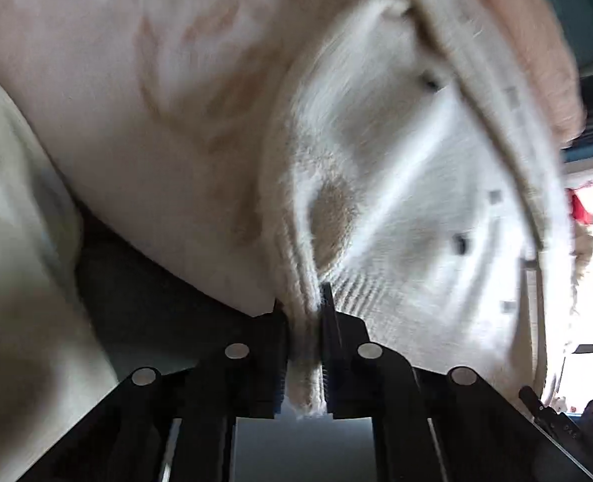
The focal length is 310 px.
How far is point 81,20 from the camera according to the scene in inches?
3.18

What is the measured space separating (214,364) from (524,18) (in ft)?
4.183

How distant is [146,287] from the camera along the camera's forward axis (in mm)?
127

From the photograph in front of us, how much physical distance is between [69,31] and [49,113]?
38 mm

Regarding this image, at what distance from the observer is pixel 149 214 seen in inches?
4.66

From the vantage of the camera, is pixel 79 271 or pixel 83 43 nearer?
pixel 83 43

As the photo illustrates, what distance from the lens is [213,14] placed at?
117 mm

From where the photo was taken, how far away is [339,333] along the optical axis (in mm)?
91

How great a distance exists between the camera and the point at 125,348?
12.0 centimetres

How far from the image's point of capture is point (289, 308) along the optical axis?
106 millimetres

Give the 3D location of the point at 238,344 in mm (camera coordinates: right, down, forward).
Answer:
(-16, 29, 82)

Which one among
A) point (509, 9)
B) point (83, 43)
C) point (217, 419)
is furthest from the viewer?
point (509, 9)

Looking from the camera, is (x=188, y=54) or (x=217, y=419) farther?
(x=188, y=54)

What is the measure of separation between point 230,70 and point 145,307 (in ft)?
0.381

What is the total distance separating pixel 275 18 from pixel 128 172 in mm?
117

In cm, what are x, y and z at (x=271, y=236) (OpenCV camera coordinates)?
(-0.9, -0.2, 11.3)

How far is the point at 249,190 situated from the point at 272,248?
0.106 feet

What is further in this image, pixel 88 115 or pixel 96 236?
pixel 96 236

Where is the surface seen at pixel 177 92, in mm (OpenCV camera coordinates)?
(-51, -61, 111)

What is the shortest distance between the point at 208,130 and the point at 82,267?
0.083 metres

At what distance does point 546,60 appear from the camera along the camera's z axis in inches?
30.13

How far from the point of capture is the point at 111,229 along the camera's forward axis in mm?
119

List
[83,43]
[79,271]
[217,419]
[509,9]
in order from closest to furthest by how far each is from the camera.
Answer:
[217,419] < [83,43] < [79,271] < [509,9]
